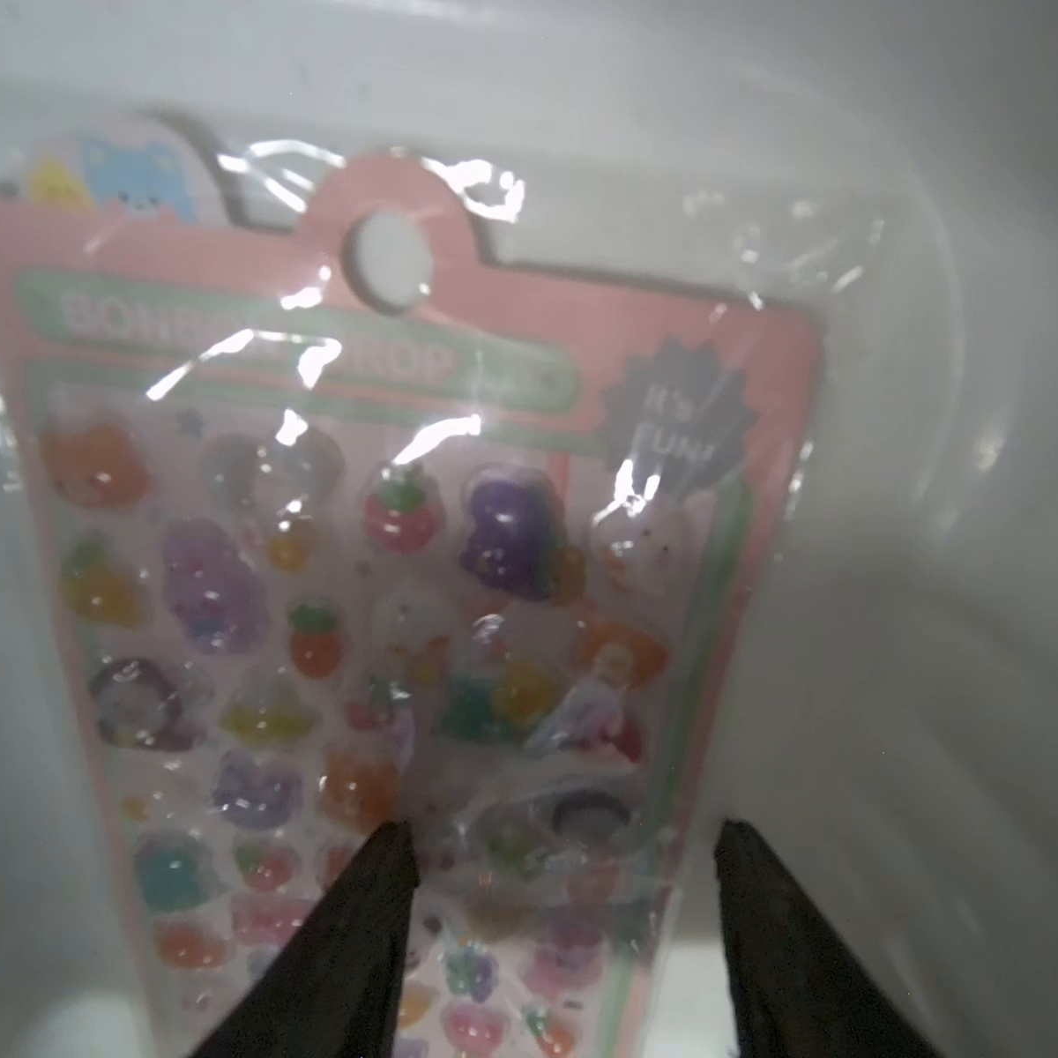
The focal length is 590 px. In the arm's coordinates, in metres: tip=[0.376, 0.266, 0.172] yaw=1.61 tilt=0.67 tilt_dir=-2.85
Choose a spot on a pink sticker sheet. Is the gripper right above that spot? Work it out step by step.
Pink sticker sheet: at (393, 587)
Spot straight below the gripper: (580, 847)
Offset right in the picture ≈ -0.022 m
Offset up in the picture ≈ 0.039 m
Picture right, in the arm's axes = (cos(yaw), sin(yaw)) = (cos(1.61), sin(1.61)) = (-0.039, 0.999)
Picture up, in the arm's axes = (-sin(yaw), cos(yaw)) = (-0.999, -0.039)
Move = offset right · picture right + offset up · picture up = -0.022 · (-0.039, 0.999) + 0.039 · (-0.999, -0.039) = (-0.038, -0.023) m
Goal = tip + move = (0.376, 0.266) + (-0.038, -0.023) = (0.338, 0.243) m
Distance to move = √((-0.038)² + (-0.023)²) = 0.044 m
Lined up (within 0.02 m)? 0.044 ≥ 0.02, so no
